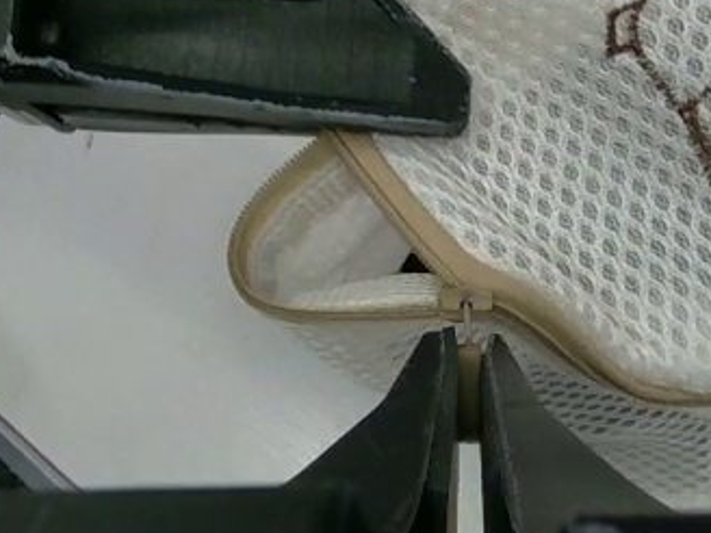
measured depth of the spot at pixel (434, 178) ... 15.5 centimeters.
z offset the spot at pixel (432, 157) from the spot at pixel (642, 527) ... 12.5 centimeters.
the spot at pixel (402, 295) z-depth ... 15.1 centimeters.
